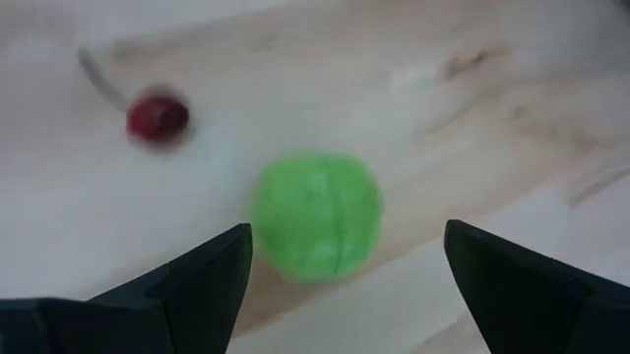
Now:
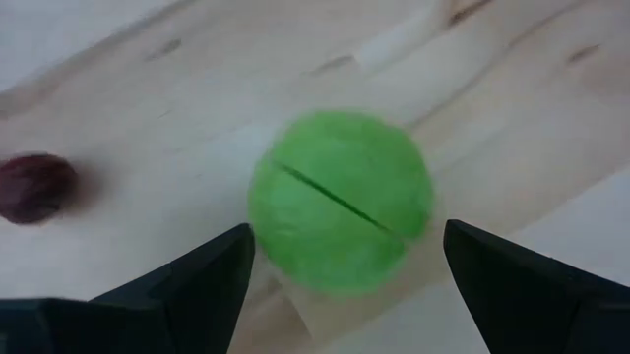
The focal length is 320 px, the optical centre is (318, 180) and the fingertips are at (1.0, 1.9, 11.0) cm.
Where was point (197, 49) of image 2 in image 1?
[281, 48]
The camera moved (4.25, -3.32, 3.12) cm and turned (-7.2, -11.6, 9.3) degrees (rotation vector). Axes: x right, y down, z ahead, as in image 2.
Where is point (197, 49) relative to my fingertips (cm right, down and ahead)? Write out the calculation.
Match in image 1: (281, 48)
Lens distortion: small
Corrected for the turn = (281, 48) rotated by (7.2, 11.6, -9.3) degrees = (320, 3)
Disparity in x = 320 − 197 = 123 px
Pixels from centre = 320 − 318 = 2 px
Depth = (focal length × move right − pixels from centre × move ahead) ÷ disparity = (320 × 4.25 − 2 × 3.12) ÷ 123 = (1360 − 6.24) ÷ 123 = 1353.76 ÷ 123 = 11.0 cm
Right of the camera = (x − centre x) × depth ÷ focal length = (197 − 318) × 11.0 ÷ 320 = -4.2 cm
Down from the camera = (y − centre y) × depth ÷ focal length = (49 − 180) × 11.0 ÷ 320 = -4.5 cm
From the fingertips = (right, down, depth) − fingertips = (-4.2, -4.5, 11.0) − (1.0, 1.9, 11.0) = (-5.2, -6.4, 0.0) cm
If I closed now, would that point be between the fingertips? no
